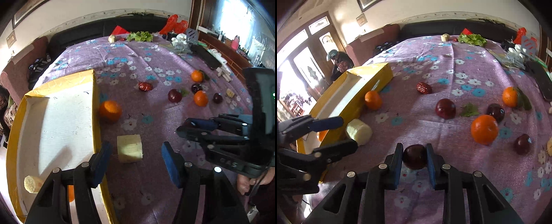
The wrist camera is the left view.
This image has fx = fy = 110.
Operator: How far from the camera would you say the mandarin at pixel (110, 110) is?
Robot: 0.150 metres.
Operator: With the gripper opened to 0.01 metres, will the pale cut cylinder chunk at pixel (129, 149) fit between the fingers?
Robot: No.
Operator: Planning a pinch grasp on the mandarin at pixel (110, 110): how wide is it?
Robot: 0.036 metres.
